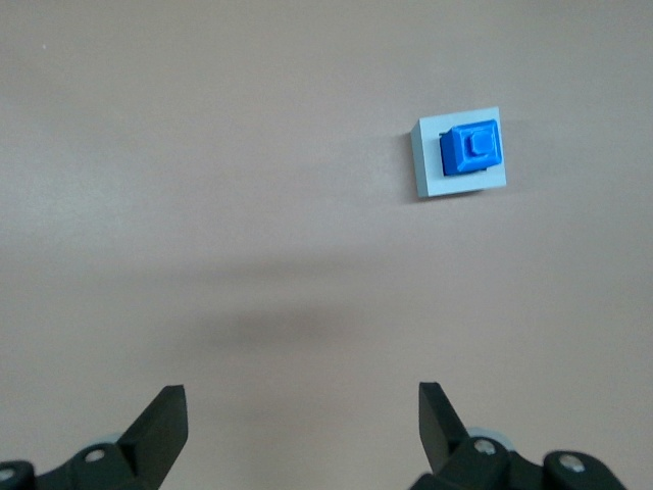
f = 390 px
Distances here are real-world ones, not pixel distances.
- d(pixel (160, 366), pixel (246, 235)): 234 mm
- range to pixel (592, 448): 549 mm
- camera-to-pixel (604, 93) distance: 512 mm
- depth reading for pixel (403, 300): 549 mm
